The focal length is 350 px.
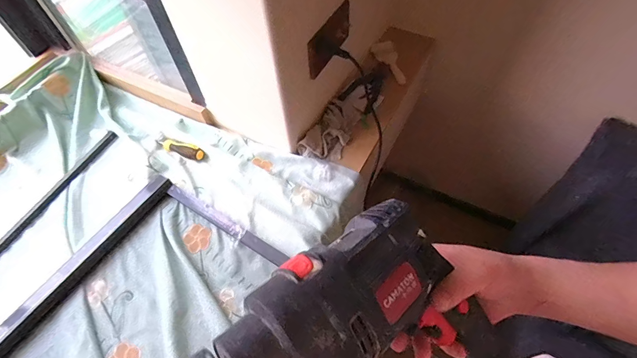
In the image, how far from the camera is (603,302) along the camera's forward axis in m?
0.32

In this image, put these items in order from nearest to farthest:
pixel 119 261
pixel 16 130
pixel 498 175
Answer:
pixel 119 261 → pixel 16 130 → pixel 498 175

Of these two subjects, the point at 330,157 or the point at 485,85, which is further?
the point at 485,85

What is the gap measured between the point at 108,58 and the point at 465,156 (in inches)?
53.72

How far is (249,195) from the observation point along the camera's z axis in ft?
2.51

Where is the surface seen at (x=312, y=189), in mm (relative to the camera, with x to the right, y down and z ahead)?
(-14, 24, 786)

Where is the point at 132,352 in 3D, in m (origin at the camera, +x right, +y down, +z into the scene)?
(-0.332, 0.309, 0.624)

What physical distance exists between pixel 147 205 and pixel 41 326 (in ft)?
0.92

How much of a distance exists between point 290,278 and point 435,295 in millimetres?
128

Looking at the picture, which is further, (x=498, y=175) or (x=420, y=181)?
(x=420, y=181)

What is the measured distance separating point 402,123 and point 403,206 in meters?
0.70

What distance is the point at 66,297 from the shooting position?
2.198ft

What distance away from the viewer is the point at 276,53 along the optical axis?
0.60 metres

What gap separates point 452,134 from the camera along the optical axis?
4.865 ft

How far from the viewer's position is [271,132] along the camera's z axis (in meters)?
0.82

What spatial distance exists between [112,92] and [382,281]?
0.99 metres

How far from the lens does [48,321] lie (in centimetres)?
64.8

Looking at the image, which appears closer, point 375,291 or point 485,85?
point 375,291

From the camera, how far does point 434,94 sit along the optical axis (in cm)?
138.1

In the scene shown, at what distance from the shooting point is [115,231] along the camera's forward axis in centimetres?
73.5

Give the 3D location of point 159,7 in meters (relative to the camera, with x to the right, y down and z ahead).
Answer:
(-0.296, -0.321, 0.653)

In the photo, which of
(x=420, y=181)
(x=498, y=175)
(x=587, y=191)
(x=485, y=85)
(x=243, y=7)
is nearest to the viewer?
(x=243, y=7)

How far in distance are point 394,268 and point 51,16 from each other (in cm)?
114.5
